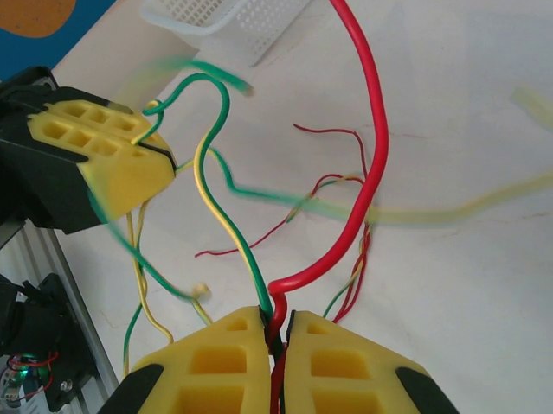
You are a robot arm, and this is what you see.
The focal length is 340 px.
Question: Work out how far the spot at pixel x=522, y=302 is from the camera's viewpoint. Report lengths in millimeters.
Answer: About 255 millimeters.

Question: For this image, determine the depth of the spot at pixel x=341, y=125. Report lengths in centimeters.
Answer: About 40.6 centimeters.

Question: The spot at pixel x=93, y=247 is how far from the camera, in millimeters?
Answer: About 511 millimeters.

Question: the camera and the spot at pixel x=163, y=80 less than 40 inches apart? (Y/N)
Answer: Y.

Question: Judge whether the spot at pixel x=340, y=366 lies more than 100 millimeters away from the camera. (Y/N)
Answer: N.

